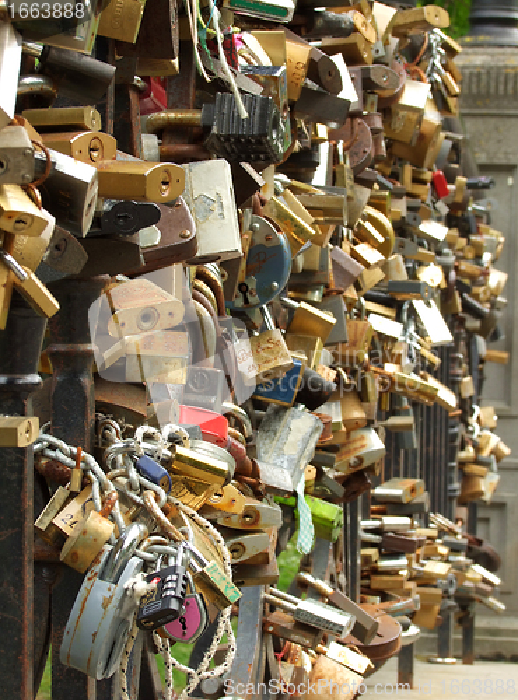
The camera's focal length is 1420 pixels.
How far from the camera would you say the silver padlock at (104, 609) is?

I'd estimate 84.5 centimeters.

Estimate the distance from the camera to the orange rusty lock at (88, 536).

Around 87.2 centimeters.

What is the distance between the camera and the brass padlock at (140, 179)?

I'd estimate 83.4 centimeters.

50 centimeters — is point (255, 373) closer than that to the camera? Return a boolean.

false

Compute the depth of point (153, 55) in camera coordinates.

100.7 centimeters.

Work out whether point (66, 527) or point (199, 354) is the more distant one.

The farther one is point (199, 354).

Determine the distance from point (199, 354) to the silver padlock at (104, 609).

I get 30.2 centimeters.

